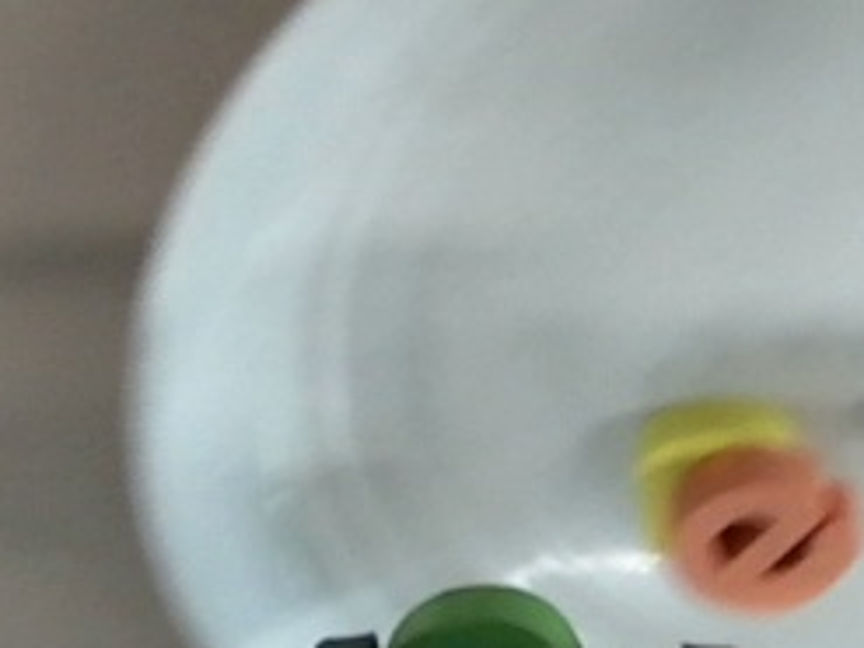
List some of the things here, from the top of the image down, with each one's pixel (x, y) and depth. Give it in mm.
1. yellow toy piece: [676, 439], 189 mm
2. orange round toy piece: [767, 530], 189 mm

